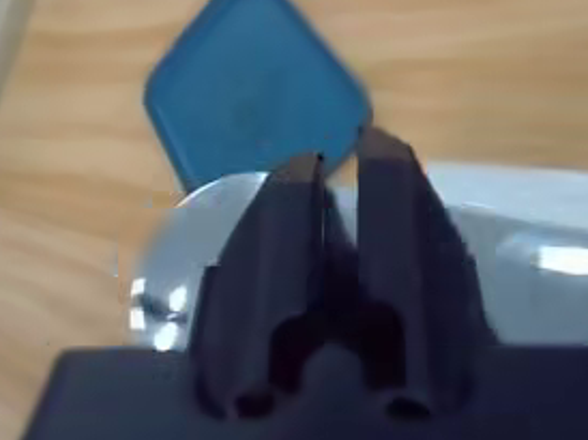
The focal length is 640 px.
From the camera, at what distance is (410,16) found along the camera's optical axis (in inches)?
17.58

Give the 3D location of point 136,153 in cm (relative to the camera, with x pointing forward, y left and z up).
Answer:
(61.4, 14.8, 6.3)

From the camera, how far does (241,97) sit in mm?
534

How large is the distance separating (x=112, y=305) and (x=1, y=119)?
365 mm

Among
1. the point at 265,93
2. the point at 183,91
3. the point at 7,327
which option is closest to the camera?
the point at 265,93

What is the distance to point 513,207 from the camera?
1.179 feet

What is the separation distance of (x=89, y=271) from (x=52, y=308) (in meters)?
0.06

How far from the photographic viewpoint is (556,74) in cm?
36.6

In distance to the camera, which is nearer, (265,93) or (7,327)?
(265,93)

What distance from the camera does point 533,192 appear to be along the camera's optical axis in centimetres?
35.5

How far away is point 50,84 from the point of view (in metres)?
0.76

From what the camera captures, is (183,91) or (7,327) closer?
(183,91)

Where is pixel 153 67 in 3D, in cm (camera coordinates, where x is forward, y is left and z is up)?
(61.0, 13.2, 14.4)

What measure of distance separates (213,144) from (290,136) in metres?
0.09

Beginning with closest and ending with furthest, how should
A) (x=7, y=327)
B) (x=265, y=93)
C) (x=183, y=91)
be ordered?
(x=265, y=93), (x=183, y=91), (x=7, y=327)

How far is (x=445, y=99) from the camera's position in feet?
1.35

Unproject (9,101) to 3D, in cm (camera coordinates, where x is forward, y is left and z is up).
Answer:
(80.6, 34.8, 14.5)

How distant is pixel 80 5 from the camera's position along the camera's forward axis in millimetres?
757

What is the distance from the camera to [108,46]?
0.69 m

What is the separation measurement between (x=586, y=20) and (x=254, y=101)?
26.2 cm

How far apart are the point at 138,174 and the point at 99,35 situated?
20.8 centimetres

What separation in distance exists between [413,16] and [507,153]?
134mm

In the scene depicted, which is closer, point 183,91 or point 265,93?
point 265,93
